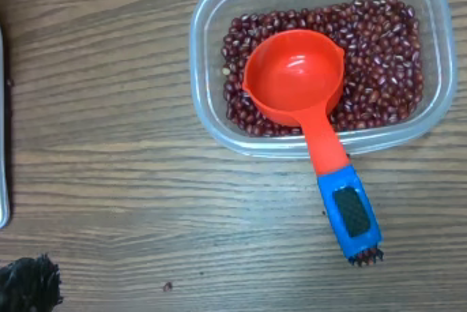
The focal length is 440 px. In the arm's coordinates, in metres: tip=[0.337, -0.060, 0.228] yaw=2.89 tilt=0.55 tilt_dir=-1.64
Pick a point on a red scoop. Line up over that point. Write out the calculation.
Red scoop: at (298, 82)
Going straight down, the gripper lands at: (311, 204)
Offset right in the picture ≈ -0.007 m
Offset up in the picture ≈ 0.084 m
Picture right, in the arm's axes = (cos(yaw), sin(yaw)) = (cos(2.89), sin(2.89)) = (-0.969, 0.249)
Picture up, in the arm's axes = (-sin(yaw), cos(yaw)) = (-0.249, -0.969)
Move = offset right × picture right + offset up × picture up = -0.007 × (-0.969, 0.249) + 0.084 × (-0.249, -0.969) = (-0.014, -0.083) m
Goal = tip + move = (0.337, -0.060) + (-0.014, -0.083) = (0.323, -0.143) m
Distance to move = √((-0.014)² + (-0.083)²) = 0.084 m
Lined up before the move (within 0.02 m)? 0.084 ≥ 0.02, so no
